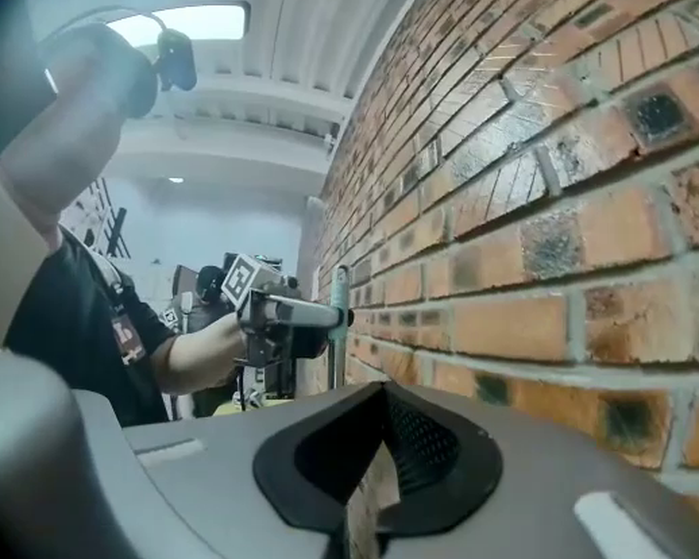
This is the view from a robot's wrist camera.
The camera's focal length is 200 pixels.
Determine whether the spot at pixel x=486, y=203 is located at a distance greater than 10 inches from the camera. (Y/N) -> N
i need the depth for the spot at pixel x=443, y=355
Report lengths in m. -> Approx. 0.209 metres
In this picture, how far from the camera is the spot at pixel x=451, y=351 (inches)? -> Approx. 7.8 inches
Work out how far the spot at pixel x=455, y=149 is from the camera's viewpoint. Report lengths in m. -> Approx. 0.214 metres
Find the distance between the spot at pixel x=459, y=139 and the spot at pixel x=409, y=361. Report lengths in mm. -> Approx. 311 millimetres
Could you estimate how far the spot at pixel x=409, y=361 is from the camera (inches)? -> Approx. 10.7 inches
